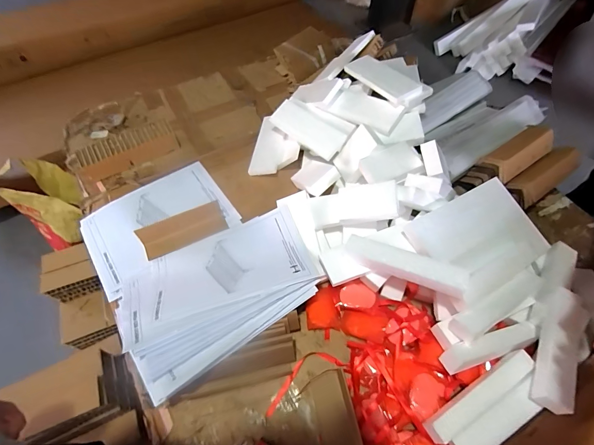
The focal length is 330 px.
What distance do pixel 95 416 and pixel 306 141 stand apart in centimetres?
76.6

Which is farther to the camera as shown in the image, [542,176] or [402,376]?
[542,176]

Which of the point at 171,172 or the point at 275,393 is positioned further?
the point at 171,172

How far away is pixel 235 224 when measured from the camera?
737 millimetres

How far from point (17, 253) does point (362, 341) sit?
6.494 feet

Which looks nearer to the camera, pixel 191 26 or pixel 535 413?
pixel 535 413

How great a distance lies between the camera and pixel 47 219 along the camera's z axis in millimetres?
998

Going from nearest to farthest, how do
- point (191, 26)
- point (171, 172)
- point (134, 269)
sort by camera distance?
1. point (134, 269)
2. point (171, 172)
3. point (191, 26)

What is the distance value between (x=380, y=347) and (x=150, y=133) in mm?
744

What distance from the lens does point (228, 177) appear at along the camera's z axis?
0.840m

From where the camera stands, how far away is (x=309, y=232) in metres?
0.678

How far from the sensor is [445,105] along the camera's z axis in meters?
0.851

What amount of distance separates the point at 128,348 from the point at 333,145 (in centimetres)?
56.4

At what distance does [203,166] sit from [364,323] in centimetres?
53.5

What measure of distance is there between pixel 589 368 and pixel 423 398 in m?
0.263

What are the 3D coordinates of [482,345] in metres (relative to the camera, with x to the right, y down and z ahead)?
(0.287, 0.191, 0.518)

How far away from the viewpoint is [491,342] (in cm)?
52.7

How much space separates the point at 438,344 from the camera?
22.27 inches

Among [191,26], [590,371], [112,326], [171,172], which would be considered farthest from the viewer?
[191,26]

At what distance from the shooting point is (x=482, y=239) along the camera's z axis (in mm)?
617

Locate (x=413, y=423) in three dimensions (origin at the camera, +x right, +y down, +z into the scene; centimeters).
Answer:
(18.1, 31.2, 52.0)

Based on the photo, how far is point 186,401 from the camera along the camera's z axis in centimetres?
55.5

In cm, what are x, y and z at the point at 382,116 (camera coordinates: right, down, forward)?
(18.5, -23.0, 72.8)
